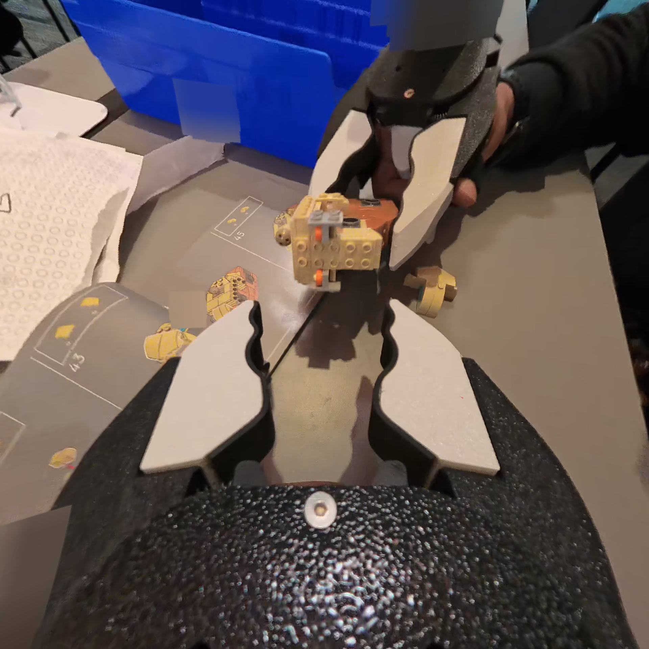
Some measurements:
Question: Estimate, in the real 3D scene, the distance from the blue plastic bin near (x=217, y=59) to the small tan-and-brown brick sub-assembly near (x=432, y=288). [centimetres] A rough figure will do.
Answer: 28 cm

Question: How much farther from the viewer is the black sleeve near (x=571, y=98) than the small tan-and-brown brick sub-assembly near (x=432, y=288) in centimetres? A rough figure will do.
Answer: 5 cm

Question: Estimate the distance from the camera to the grey open instruction booklet near (x=210, y=253). [centimetres] A rough figure will do.
Answer: 24 cm

Question: Give the depth of the blue plastic bin near (x=217, y=59) relative to the camera. [centimetres] A rough figure will do.
Answer: 24 cm

